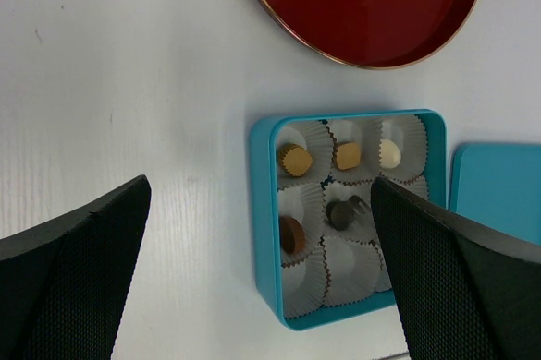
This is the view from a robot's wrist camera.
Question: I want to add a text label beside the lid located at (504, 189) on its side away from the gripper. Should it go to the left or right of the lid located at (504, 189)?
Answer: Right

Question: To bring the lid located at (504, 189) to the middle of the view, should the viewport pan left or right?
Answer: Right

